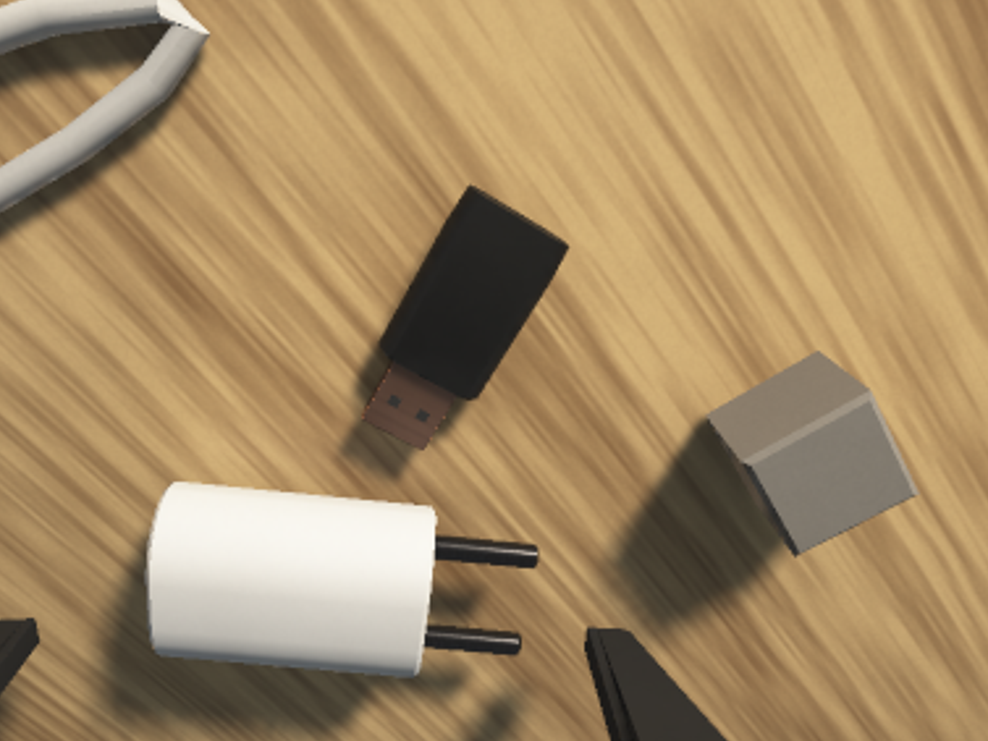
> Before grasping the block, what lateral and vertical alignment move is needed?
right by 79 mm; up by 36 mm
> Before grasping the plug seen at (459, 315), what lateral and vertical alignment move is needed?
right by 25 mm; up by 54 mm
> How far in the gripper's pointing direction does the plug seen at (459, 315) lie beyond the fingertips?
about 6 mm
> As seen by the hand camera, should the hand move up or down to line up on the plug seen at (307, 579)?
up
